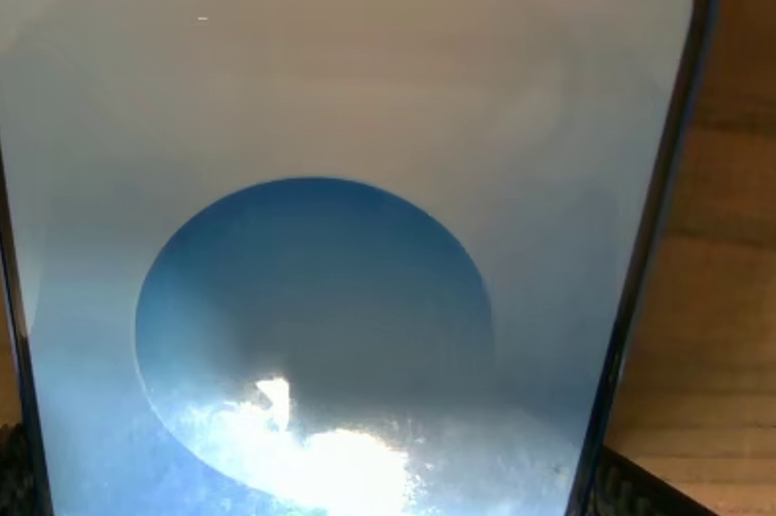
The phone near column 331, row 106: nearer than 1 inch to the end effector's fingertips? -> No.
